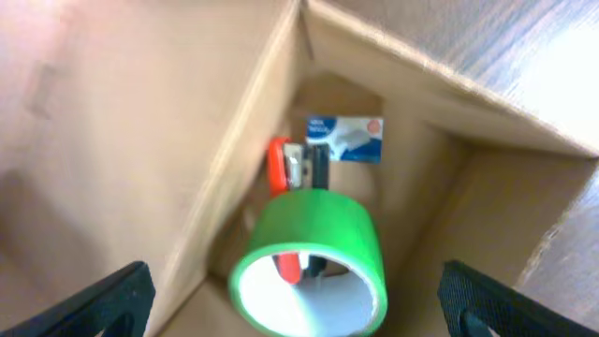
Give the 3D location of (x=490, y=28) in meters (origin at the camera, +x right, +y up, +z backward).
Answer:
(0.130, 0.096, -0.205)

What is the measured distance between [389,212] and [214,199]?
0.136 meters

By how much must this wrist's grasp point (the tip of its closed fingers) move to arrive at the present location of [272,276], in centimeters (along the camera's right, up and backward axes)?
(-1.9, -4.3, -12.4)

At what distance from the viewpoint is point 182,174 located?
14.0cm

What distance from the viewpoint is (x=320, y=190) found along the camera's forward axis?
19.2 centimetres

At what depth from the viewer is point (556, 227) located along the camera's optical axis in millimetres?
122

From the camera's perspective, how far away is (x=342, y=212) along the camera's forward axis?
7.02 inches

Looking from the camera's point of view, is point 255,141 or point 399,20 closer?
point 255,141

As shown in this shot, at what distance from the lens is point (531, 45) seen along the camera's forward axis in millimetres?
204

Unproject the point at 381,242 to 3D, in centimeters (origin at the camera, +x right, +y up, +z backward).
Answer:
(6.1, -5.6, -23.1)

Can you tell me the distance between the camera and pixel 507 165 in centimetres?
16.9

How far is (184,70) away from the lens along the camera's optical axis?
139 mm

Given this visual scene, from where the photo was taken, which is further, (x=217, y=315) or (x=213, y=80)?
(x=217, y=315)

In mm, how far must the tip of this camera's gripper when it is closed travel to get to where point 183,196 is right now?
72

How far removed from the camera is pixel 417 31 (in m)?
0.210

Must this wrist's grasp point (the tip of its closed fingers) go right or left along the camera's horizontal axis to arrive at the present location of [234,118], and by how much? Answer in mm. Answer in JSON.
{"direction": "left", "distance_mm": 28}

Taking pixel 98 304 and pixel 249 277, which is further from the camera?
pixel 249 277

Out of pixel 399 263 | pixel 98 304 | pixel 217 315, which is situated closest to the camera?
pixel 98 304

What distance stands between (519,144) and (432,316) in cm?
10.3

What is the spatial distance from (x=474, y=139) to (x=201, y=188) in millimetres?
168

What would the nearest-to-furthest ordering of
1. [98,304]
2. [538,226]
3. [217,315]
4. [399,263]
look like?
[98,304] → [538,226] → [217,315] → [399,263]

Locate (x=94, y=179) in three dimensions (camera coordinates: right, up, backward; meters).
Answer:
(-0.104, -0.005, -0.153)

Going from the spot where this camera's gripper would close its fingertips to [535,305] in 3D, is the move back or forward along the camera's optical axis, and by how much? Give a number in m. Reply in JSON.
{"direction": "back", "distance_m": 0.030}

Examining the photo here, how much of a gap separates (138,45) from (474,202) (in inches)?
8.08

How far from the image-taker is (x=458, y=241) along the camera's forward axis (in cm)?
18.0

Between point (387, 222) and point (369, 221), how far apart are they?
0.129ft

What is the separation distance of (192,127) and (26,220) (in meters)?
0.117
